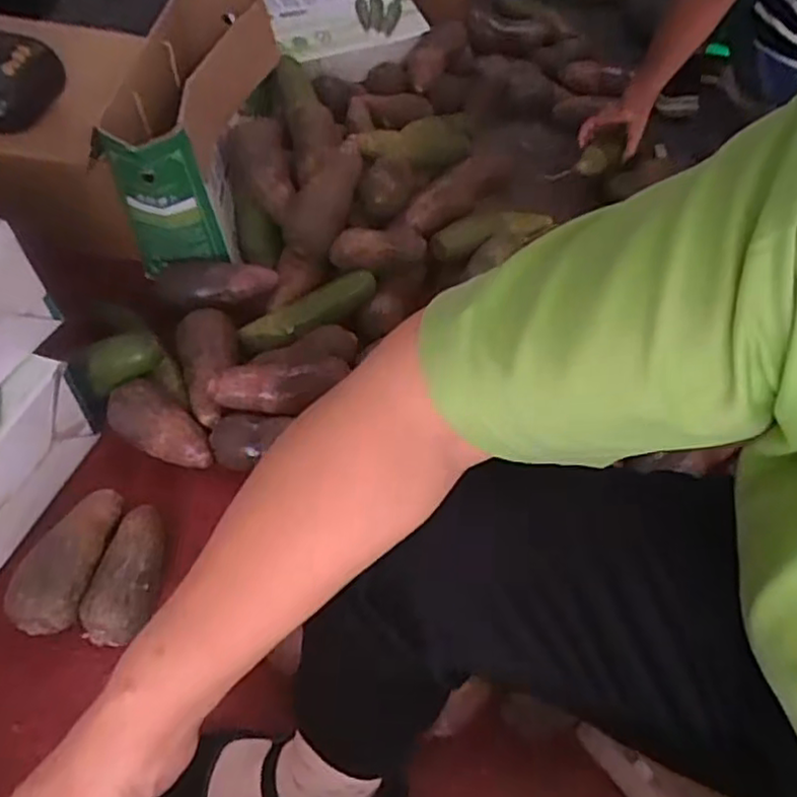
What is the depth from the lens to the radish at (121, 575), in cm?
72.6
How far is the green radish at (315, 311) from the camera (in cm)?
93.6
